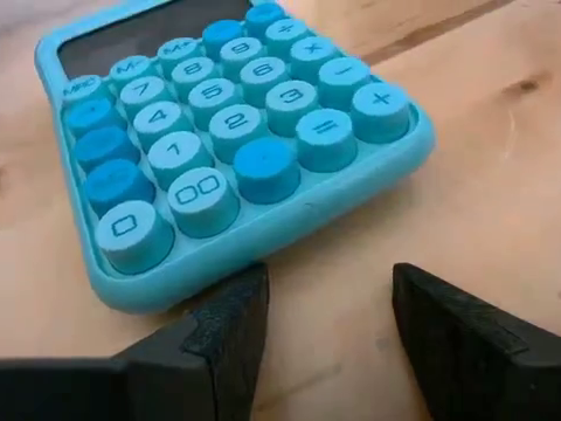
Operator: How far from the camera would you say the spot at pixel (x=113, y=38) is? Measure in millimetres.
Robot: 166 mm from the camera.
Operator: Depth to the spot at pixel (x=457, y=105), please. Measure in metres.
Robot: It's 0.149 m away.
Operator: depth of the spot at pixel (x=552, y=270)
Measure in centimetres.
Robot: Estimated at 10.4 cm.
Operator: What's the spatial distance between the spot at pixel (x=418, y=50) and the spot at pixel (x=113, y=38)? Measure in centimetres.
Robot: roughly 13.6 cm
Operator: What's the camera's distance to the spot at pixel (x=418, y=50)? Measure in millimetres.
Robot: Roughly 173 mm.
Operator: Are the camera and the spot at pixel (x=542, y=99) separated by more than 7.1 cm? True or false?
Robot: true
